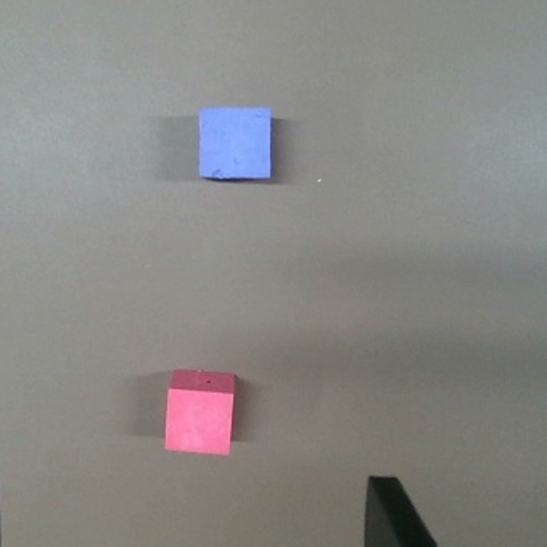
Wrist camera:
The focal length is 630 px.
Along the approach vector, what's the offset from the TCP to the pinkish-red block in cm?
Roughly 39.5 centimeters.
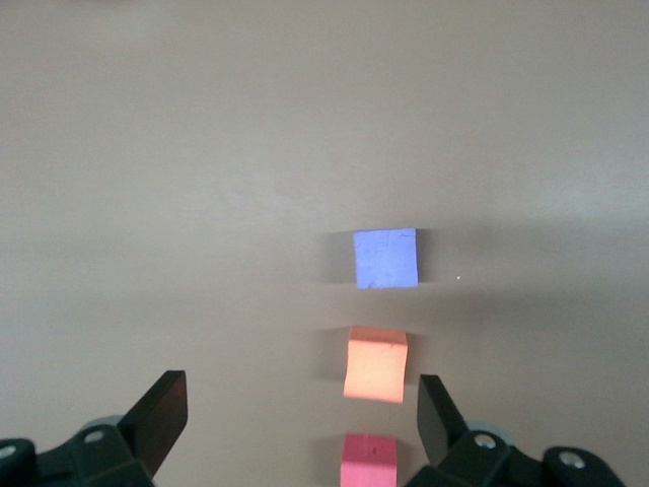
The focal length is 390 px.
Along the approach vector, what's the offset from the TCP to the pinkish-red block at (368, 466) in cm?
Roughly 23.8 centimeters.
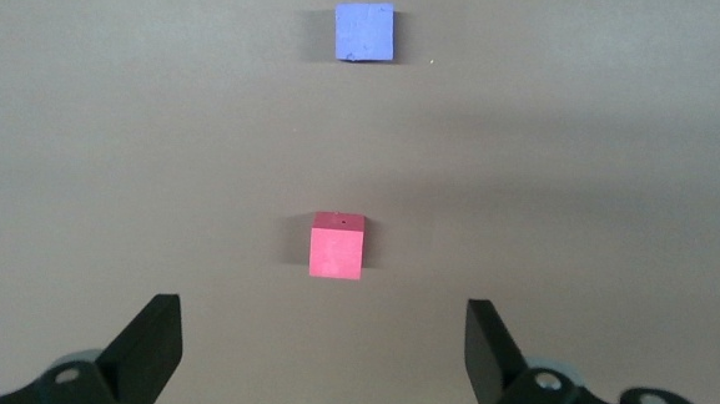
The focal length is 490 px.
Along the approach vector, what's the offset from the TCP to the pinkish-red block in cm?
Roughly 38.3 centimeters.
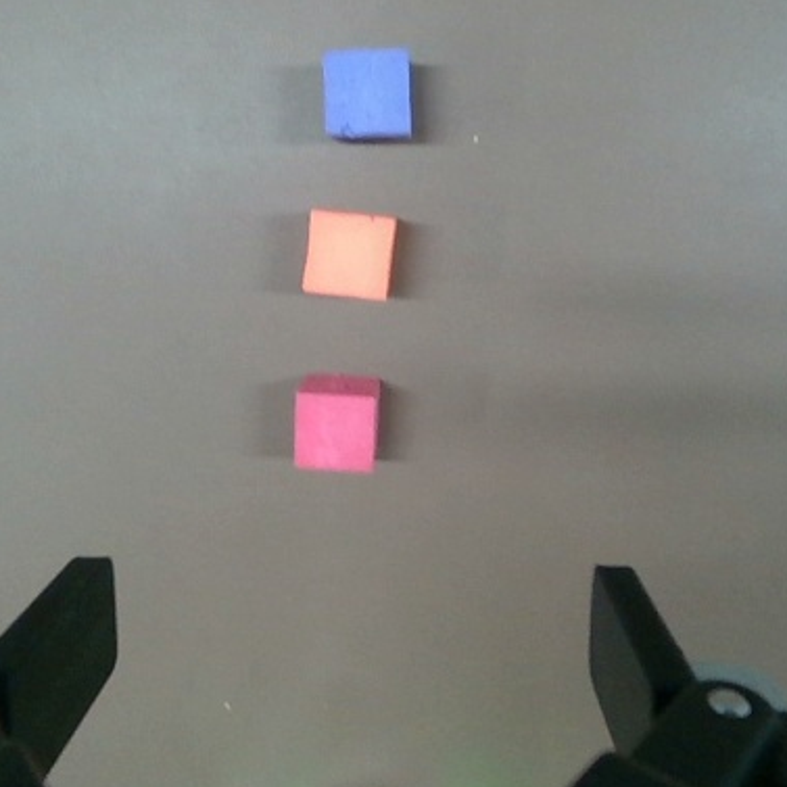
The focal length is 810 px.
Along the approach vector, what's the offset from the TCP to the orange block at (349, 253) in cm?
Roughly 43.9 centimeters.
